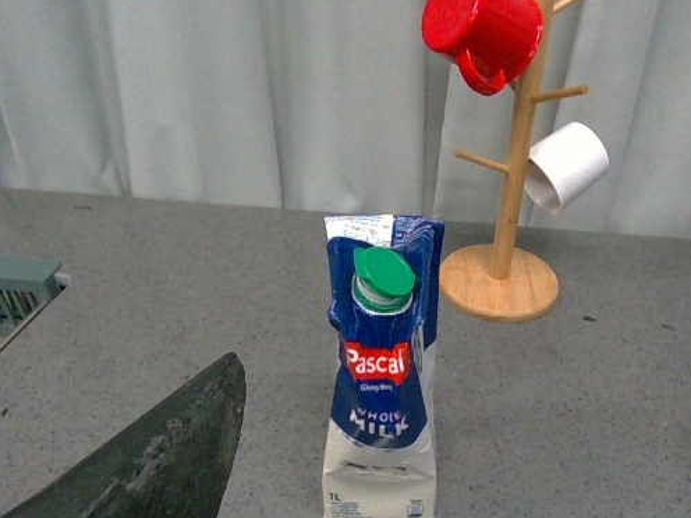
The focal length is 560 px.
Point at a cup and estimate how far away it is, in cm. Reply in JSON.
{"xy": [485, 27], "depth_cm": 40.3}
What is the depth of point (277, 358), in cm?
49.6
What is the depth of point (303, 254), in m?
0.64
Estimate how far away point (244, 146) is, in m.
0.69
